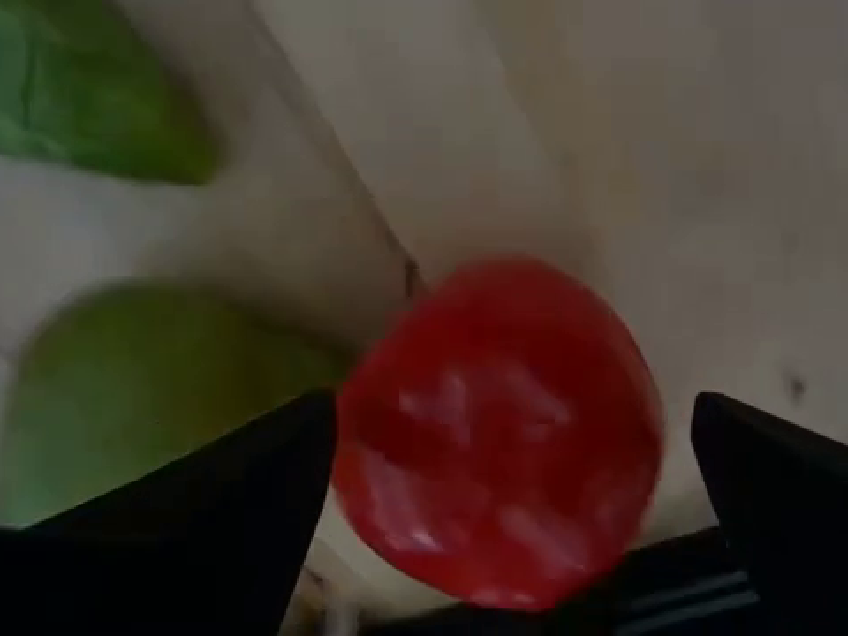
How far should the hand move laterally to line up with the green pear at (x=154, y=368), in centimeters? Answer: 8.7 to the left
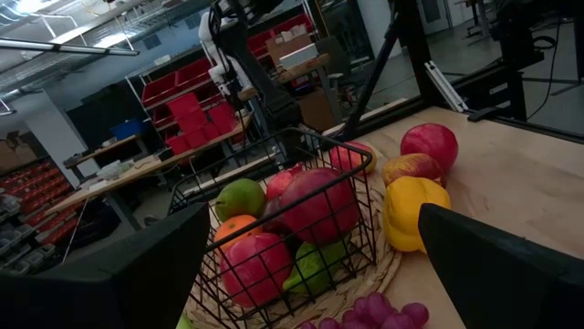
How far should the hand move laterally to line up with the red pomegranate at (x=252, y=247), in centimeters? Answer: 5.5 to the left
